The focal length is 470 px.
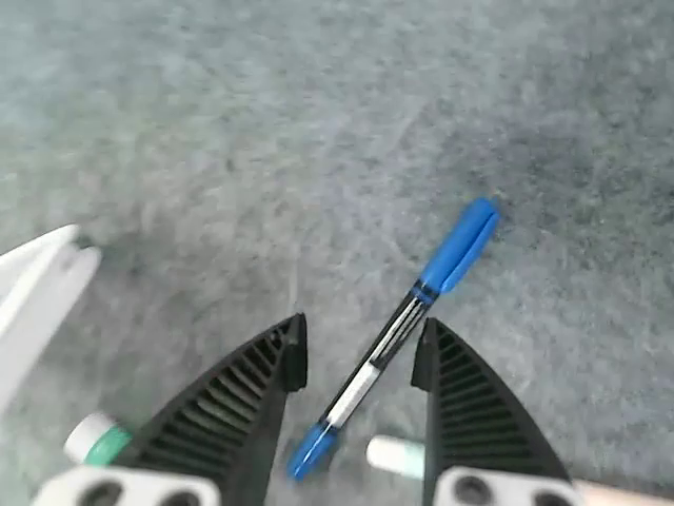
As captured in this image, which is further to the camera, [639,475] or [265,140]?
[265,140]

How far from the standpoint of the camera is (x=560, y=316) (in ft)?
0.626

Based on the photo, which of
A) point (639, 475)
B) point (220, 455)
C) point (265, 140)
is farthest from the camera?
point (265, 140)

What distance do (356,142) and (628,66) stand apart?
11.3 centimetres

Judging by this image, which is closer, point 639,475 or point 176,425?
point 176,425

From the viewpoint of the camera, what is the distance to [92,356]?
241mm

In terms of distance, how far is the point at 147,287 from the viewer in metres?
0.235

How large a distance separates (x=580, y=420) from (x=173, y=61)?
9.70 inches

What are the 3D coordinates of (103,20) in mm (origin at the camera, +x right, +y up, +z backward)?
(-128, 122, -249)

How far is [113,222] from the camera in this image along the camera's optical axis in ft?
0.794

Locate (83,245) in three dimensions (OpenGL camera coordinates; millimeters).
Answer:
(-135, 4, -244)

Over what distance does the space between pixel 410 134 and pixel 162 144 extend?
12.3 cm

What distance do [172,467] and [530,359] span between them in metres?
0.153

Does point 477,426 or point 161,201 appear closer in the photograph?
point 477,426

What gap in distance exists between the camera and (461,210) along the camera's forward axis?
0.201m

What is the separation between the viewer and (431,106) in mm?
206

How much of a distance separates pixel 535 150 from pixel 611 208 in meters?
0.037

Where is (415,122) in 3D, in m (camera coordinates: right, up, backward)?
(0.030, 0.057, -0.208)

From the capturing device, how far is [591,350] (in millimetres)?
188

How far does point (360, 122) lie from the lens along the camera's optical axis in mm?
214

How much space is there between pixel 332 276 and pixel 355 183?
1.69 inches

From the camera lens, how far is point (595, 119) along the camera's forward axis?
191 millimetres

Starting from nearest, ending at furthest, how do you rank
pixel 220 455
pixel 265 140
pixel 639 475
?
pixel 220 455
pixel 639 475
pixel 265 140
